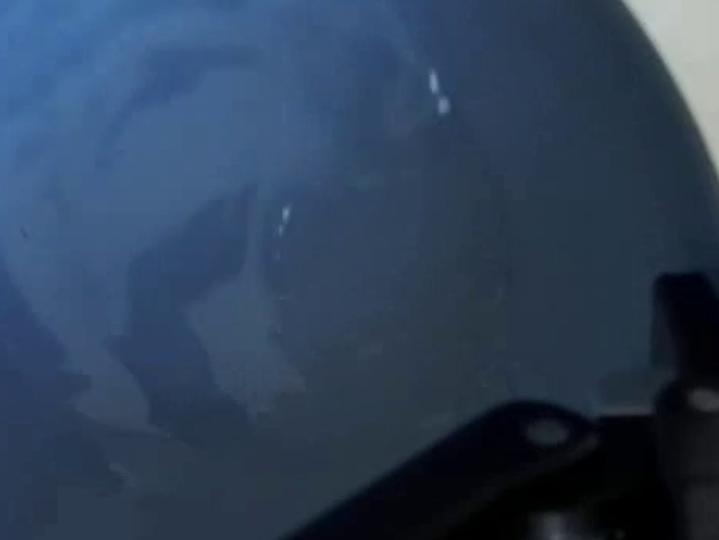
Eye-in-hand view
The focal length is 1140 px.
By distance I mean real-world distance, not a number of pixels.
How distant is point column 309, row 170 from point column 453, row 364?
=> approx 4.5 centimetres
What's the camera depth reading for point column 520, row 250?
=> Looks like 20.1 centimetres.
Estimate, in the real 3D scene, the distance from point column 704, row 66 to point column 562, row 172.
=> roughly 30.8 centimetres
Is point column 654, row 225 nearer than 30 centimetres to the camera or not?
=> Yes.
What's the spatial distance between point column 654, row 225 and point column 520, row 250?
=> ~3.5 centimetres
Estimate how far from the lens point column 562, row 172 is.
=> I'd say 18.5 centimetres.
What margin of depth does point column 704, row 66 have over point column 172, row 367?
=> Point column 704, row 66 sits 23.7 centimetres further back.
